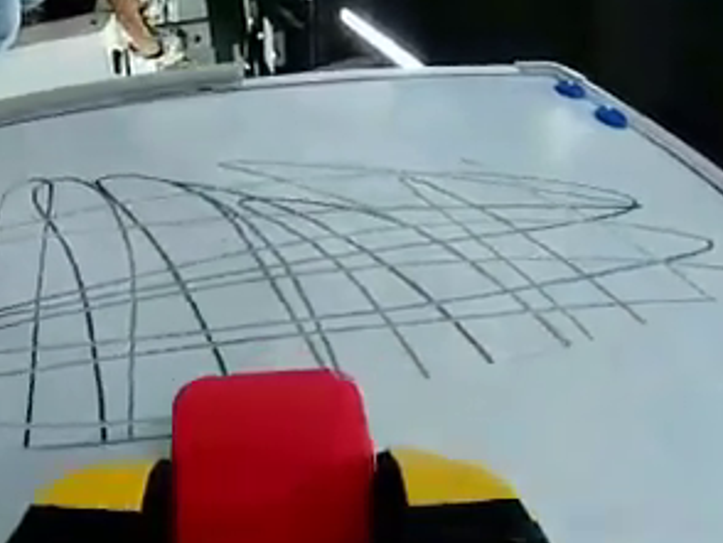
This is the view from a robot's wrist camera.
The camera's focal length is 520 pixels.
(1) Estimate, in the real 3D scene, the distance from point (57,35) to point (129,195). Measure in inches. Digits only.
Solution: 67.4
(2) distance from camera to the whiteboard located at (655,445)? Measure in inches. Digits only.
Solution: 5.7
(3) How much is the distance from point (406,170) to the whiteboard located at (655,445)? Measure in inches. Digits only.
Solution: 7.1
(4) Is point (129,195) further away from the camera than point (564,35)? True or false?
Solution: false
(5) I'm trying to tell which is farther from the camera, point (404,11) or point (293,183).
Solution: point (404,11)
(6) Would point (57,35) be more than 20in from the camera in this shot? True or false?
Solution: true
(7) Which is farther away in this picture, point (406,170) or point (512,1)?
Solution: point (512,1)
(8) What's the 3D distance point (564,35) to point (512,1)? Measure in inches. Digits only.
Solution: 16.2
